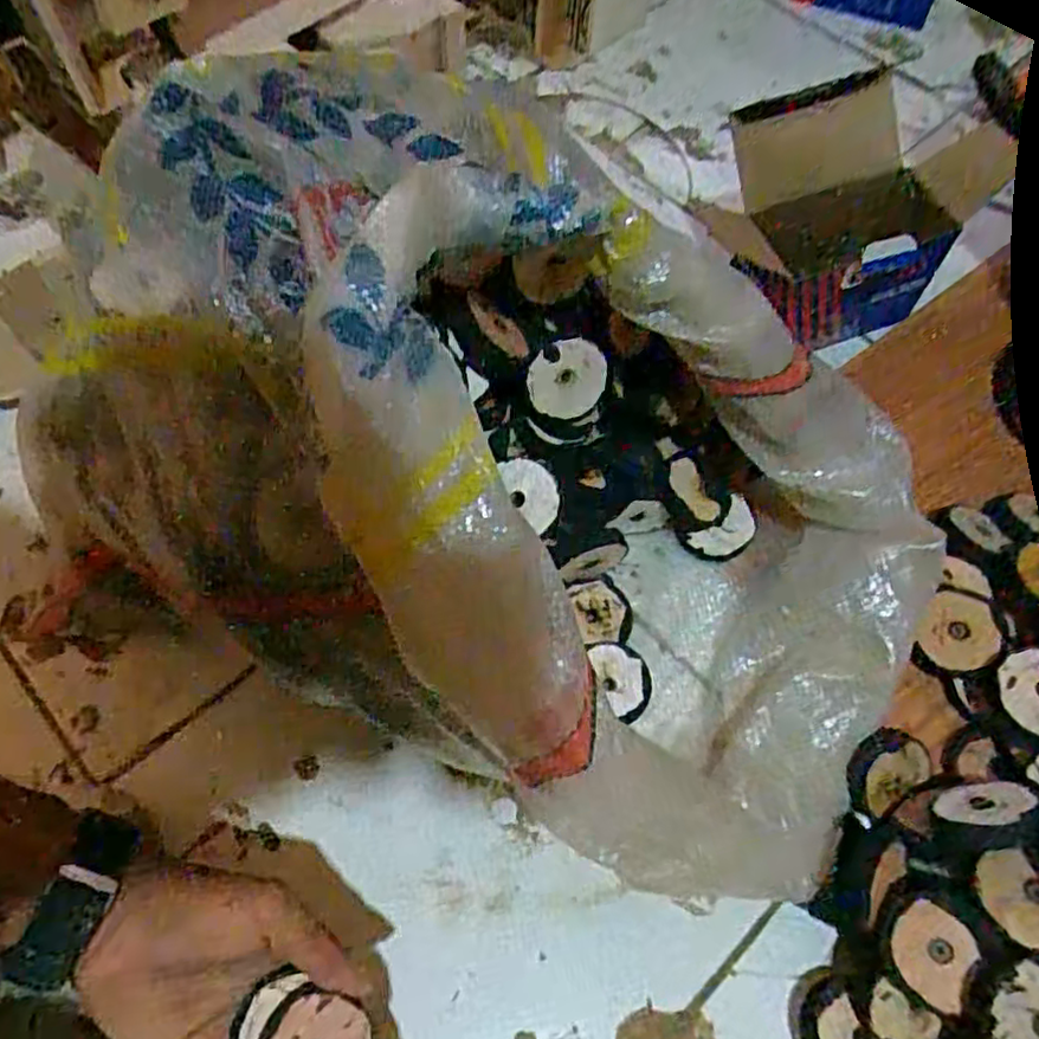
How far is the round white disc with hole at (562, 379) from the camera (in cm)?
45.5
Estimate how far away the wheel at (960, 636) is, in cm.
45.8
